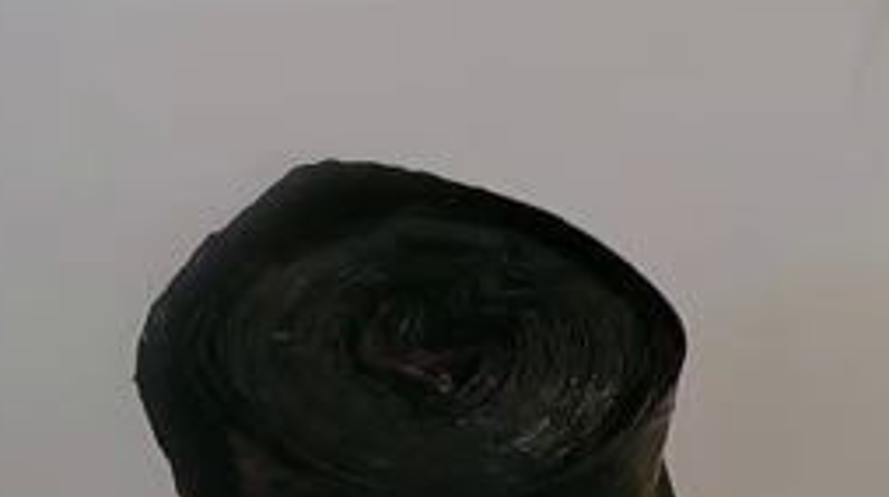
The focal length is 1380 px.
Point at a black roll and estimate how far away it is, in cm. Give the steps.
Pixel: (407, 386)
Endpoints: (166, 450), (661, 488)
Apparent span = √((661 - 166)² + (488 - 450)²) = 496 px
Actual span ≈ 5.1 cm
Depth = focal length × actual span / apparent span = 1380 × 5.1 / 496 = 14.2 cm
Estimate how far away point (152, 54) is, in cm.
30.2
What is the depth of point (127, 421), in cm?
29.8
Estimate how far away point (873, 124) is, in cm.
48.6
